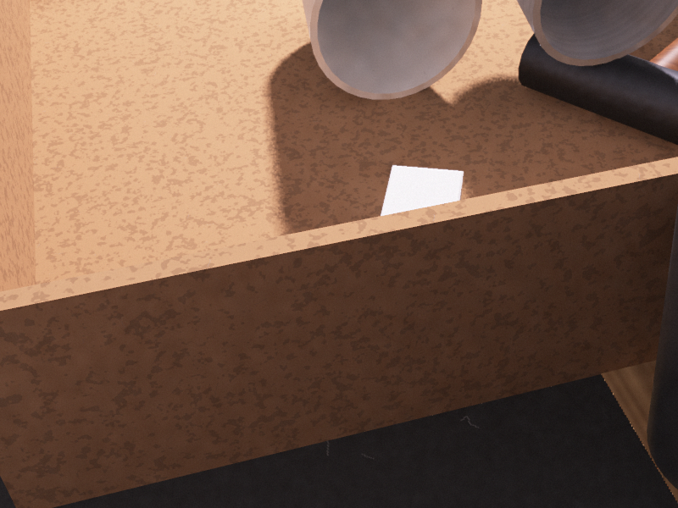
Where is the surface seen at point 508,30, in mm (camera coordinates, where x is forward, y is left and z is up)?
(431, -83, 110)

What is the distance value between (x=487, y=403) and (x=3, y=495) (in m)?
0.141

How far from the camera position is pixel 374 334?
23.1 centimetres

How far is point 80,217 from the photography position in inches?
13.08

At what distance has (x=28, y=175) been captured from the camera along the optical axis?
339 mm

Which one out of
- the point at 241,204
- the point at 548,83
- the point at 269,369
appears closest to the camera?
the point at 269,369

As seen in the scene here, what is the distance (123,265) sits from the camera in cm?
31.1

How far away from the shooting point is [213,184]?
34.5 cm

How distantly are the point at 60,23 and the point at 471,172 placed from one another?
0.778 ft

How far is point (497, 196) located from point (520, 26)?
0.241 metres

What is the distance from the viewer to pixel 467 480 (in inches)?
9.63

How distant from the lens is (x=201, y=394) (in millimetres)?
229

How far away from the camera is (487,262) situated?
225 mm

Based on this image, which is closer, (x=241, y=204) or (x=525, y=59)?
(x=241, y=204)

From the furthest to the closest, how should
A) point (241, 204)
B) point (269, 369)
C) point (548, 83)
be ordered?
point (548, 83)
point (241, 204)
point (269, 369)

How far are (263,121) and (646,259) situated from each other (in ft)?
0.616

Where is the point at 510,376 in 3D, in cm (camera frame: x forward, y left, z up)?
(26.0, -5.1, -3.6)

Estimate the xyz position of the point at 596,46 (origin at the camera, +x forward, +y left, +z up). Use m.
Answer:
(0.357, -0.104, 0.084)

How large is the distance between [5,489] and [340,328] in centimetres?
10.7

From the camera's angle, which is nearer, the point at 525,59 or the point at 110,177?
the point at 110,177

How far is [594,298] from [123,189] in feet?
0.616

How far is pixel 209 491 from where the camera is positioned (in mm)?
244

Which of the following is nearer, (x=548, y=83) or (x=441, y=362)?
(x=441, y=362)
